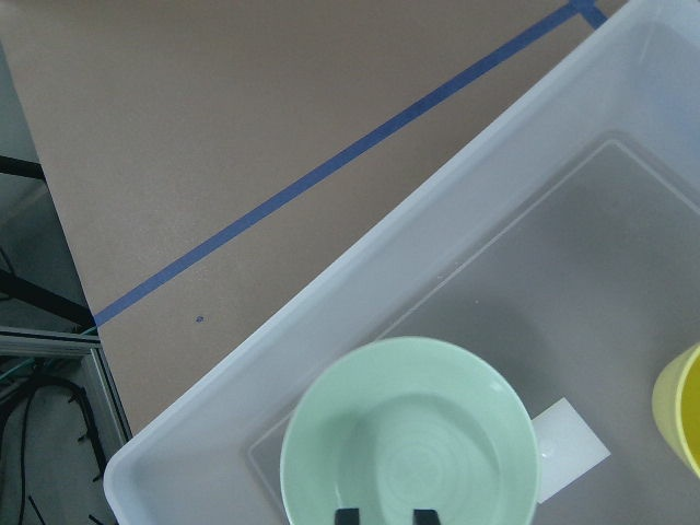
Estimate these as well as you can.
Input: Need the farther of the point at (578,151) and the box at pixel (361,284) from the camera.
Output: the point at (578,151)
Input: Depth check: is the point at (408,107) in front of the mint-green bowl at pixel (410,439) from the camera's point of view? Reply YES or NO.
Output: NO
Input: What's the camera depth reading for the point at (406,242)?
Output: approx. 9.7 inches
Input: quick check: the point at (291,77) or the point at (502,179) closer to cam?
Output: the point at (502,179)
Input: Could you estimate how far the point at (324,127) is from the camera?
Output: approx. 13.5 inches
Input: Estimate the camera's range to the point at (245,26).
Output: approx. 14.9 inches
